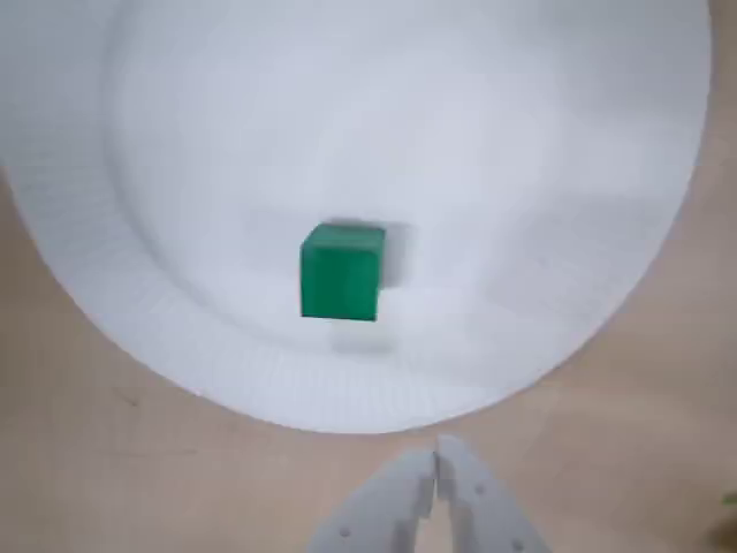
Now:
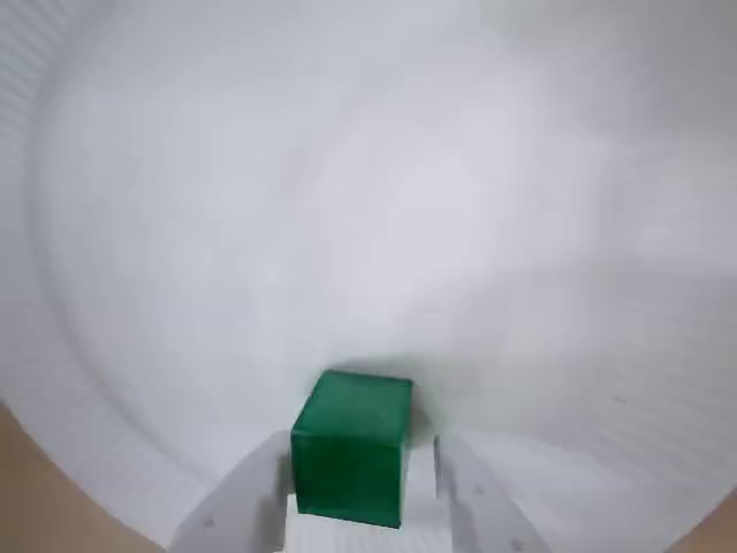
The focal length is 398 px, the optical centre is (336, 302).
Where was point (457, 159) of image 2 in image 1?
[452, 73]
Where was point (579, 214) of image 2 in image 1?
[520, 130]
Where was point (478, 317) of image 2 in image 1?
[444, 195]
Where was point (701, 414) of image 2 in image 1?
[569, 280]
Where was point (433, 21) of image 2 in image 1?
out of view
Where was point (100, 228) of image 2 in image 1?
[160, 73]
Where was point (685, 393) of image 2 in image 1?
[561, 265]
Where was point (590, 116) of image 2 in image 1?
[538, 62]
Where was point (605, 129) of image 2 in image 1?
[546, 73]
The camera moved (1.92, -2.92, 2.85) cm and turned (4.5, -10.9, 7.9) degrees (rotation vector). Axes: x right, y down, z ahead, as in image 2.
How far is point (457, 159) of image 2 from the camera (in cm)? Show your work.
In image 1: (452, 73)
Lens distortion: small
Without the rotation = (452, 73) rotated by (-4.5, 10.9, -7.9) degrees = (500, 80)
Shift in y = 80 - 159 = -79 px
Pixels from centre = 80 - 302 = -222 px
Depth = (focal length × move down - pixels from centre × move ahead) / shift = (398 × (-2.92) - (-222) × 2.85) / (-79) = (-1162.16 - (-632.7)) / (-79) = -529.46 / (-79) = 6.7 cm
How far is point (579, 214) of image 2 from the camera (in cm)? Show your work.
In image 1: (520, 130)
Lens distortion: small
Without the rotation = (520, 130) rotated by (-4.5, 10.9, -7.9) degrees = (586, 119)
Shift in y = 119 - 214 = -95 px
Pixels from centre = 119 - 302 = -183 px
Depth = (focal length × move down - pixels from centre × move ahead) / shift = (398 × (-2.92) - (-183) × 2.85) / (-95) = (-1162.16 - (-521.55)) / (-95) = -640.61 / (-95) = 6.7 cm
